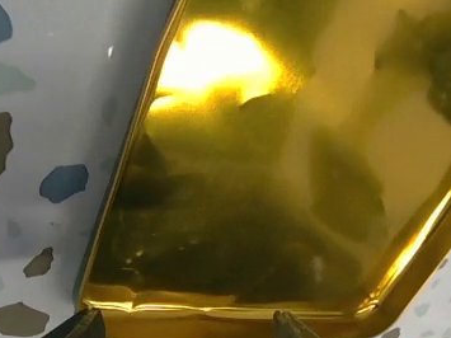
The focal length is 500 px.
### how far left or right do the fingers have to go to be in line with the lid
[A] right 5.7 centimetres [B] left 5.7 centimetres
[A] right 5.7 centimetres

### how much further does the gripper need to advance to be level with the lid
[A] 4.1 centimetres [B] 7.5 centimetres
[B] 7.5 centimetres

